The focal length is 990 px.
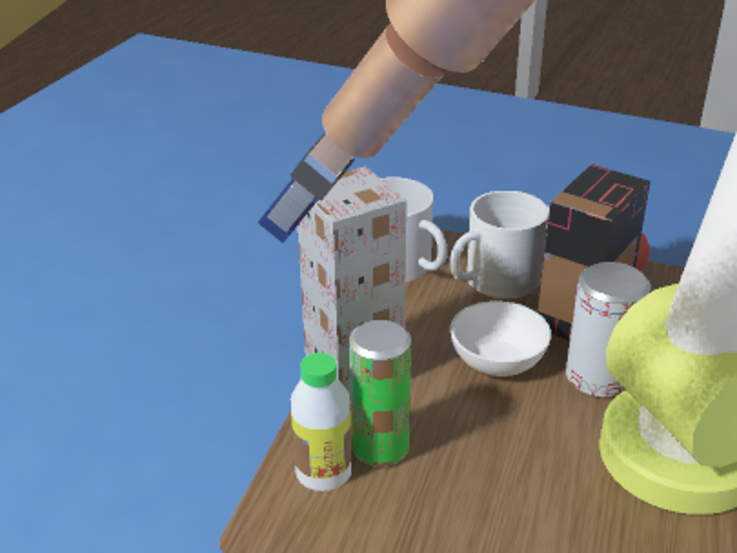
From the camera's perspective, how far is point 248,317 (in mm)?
1090

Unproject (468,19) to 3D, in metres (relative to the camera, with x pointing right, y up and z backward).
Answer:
(0.045, 0.116, -0.447)

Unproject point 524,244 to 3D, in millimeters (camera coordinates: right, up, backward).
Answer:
(170, 35, -1073)

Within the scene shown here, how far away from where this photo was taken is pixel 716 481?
83.2cm

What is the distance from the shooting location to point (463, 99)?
1.555 meters

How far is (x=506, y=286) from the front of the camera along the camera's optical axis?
3.616ft

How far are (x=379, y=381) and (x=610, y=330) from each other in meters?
0.236

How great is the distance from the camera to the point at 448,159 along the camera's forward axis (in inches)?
54.74

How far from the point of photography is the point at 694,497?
832mm

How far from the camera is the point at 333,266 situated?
0.871m

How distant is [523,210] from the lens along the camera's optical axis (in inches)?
44.67

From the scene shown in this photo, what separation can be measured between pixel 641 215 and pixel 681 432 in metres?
0.292

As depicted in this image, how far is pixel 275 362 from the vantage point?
1024 mm

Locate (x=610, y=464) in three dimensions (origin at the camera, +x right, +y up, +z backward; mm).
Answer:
(216, -168, -880)
